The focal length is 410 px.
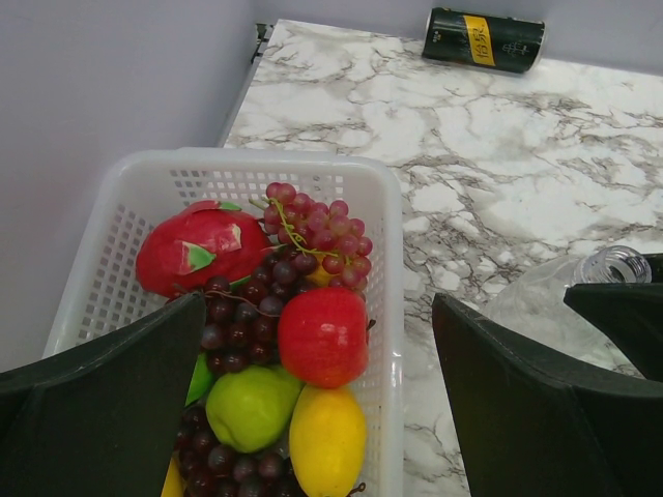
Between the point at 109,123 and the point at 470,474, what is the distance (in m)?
0.39

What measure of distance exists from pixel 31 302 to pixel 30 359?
0.161ft

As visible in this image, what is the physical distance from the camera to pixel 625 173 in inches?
18.47

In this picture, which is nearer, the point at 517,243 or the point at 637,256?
the point at 637,256

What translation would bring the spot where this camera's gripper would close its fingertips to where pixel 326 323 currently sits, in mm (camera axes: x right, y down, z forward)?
(1, 32, 147)

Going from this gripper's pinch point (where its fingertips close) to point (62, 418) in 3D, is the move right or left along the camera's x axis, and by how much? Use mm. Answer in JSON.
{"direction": "left", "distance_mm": 43}

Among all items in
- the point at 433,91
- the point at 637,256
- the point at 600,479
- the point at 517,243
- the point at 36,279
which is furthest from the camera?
the point at 433,91

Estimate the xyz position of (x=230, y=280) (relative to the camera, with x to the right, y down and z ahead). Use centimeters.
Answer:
(-9.0, 2.3, 35.3)

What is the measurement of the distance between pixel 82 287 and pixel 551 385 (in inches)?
13.78

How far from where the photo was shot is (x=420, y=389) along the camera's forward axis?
38.3 centimetres

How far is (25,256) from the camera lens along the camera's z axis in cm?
30.3

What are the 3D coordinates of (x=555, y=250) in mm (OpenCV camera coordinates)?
(239, -4, 434)

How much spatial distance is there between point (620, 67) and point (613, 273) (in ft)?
1.57

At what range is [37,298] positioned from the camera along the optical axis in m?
0.32

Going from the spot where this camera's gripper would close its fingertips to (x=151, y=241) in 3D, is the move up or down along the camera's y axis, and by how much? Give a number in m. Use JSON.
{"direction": "up", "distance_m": 0.029}

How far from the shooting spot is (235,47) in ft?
1.84

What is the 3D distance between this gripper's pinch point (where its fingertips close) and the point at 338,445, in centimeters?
16.6

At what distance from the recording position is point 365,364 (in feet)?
1.00

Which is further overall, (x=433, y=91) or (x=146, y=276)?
(x=433, y=91)

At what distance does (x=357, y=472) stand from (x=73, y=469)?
23.9 cm

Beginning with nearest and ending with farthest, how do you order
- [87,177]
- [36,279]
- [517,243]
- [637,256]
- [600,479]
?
[600,479] → [637,256] → [36,279] → [87,177] → [517,243]

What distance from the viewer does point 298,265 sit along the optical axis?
354 millimetres

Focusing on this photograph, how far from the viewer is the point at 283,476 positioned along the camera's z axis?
303 millimetres

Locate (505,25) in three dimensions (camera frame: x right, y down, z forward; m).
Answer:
(0.209, -0.279, 0.490)

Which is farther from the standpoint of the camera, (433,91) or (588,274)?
(433,91)

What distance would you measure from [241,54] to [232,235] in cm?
36.4

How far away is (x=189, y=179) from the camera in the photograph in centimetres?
38.2
